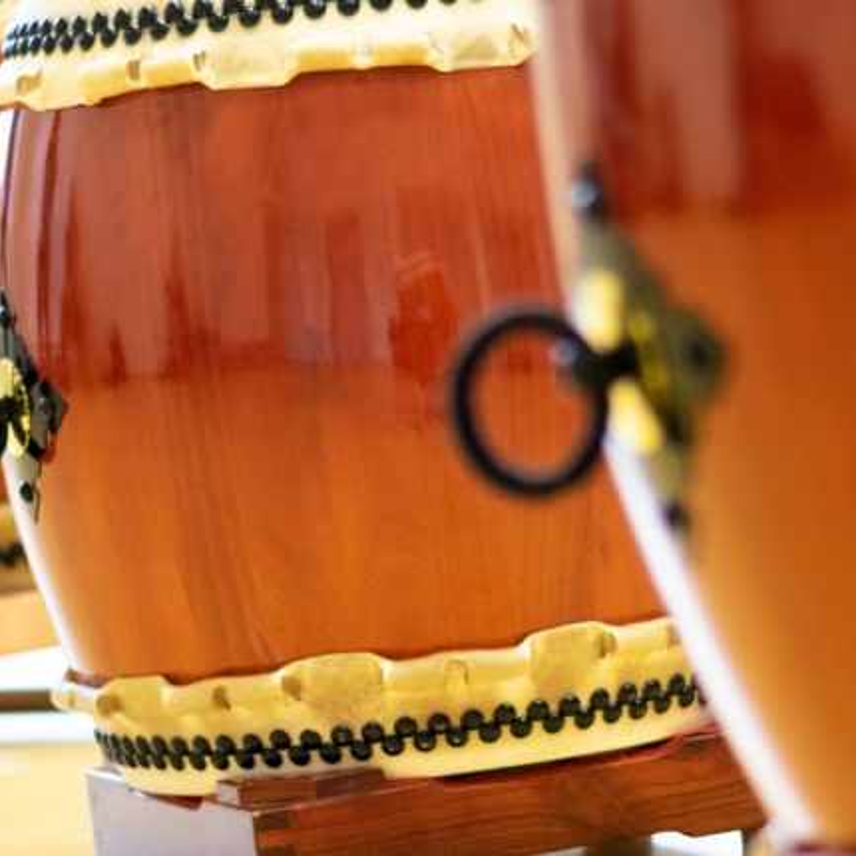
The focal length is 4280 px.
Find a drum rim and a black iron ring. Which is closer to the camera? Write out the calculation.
Drum rim: at (403, 689), depth ≈ 296.4 cm
Black iron ring: at (576, 375), depth ≈ 218.6 cm
Depths: 218.6 < 296.4
Closer: black iron ring
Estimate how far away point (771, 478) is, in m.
2.180
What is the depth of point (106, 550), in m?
2.977
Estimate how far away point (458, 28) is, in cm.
294.3
